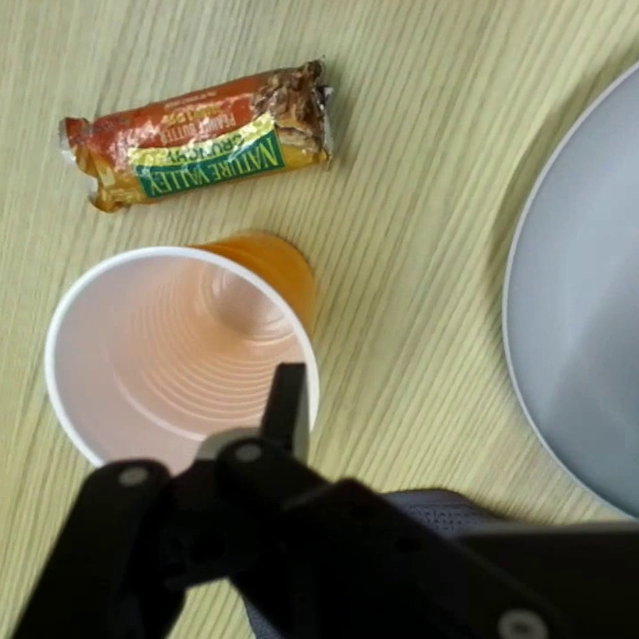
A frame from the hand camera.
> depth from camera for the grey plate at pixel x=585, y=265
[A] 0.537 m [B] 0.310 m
B
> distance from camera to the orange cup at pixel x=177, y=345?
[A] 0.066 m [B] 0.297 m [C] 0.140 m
B
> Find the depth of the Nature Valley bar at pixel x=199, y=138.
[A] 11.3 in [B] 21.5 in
A
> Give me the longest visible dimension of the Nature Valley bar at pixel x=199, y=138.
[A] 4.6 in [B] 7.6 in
A
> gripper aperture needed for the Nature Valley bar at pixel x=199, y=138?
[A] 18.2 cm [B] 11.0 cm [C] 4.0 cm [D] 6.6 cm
C
